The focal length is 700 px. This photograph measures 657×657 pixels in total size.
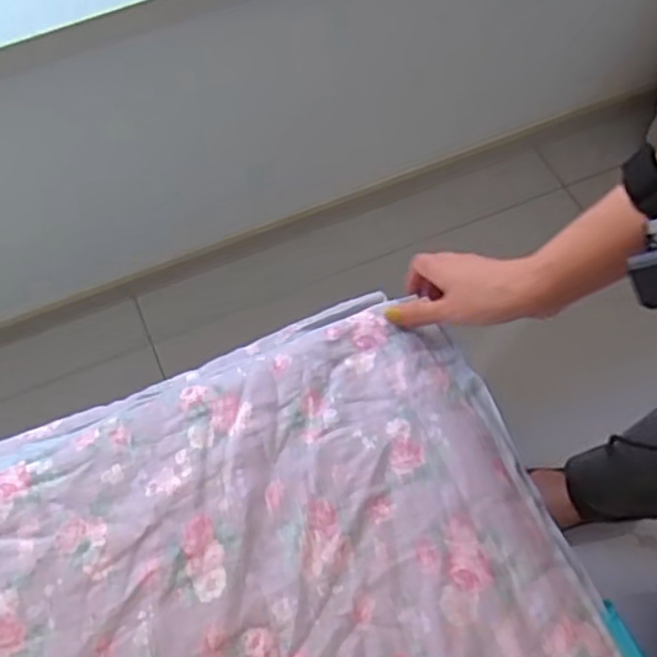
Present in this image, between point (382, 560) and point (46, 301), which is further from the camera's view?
point (46, 301)

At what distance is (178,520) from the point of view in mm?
502

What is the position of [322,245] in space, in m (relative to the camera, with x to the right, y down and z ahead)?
(-0.018, -0.150, 1.247)

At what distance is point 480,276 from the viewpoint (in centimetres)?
55.3

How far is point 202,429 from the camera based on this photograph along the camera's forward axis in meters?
0.54

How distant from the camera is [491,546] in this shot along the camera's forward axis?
518mm

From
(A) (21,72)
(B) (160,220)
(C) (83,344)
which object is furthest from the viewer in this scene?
(C) (83,344)

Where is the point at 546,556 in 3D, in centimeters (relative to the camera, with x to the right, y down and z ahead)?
(14.3, 15.3, 52.4)

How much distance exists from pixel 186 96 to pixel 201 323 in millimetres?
486

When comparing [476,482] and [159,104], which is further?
[159,104]

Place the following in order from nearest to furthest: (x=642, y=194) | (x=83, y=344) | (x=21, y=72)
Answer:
(x=642, y=194) → (x=21, y=72) → (x=83, y=344)

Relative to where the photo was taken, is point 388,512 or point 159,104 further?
point 159,104

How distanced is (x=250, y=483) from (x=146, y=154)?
1.801 feet

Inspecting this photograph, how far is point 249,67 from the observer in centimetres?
82.4

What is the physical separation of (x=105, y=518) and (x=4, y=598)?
0.08m

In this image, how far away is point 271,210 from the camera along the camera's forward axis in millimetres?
1151

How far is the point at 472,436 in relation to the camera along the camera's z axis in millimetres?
548

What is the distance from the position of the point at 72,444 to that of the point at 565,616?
362 millimetres

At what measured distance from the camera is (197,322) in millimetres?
1219

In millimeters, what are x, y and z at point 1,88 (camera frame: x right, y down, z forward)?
(-339, -250, 659)

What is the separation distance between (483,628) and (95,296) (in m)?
0.83

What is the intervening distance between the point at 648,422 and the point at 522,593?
42.1 cm

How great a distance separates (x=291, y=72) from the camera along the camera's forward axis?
0.87m
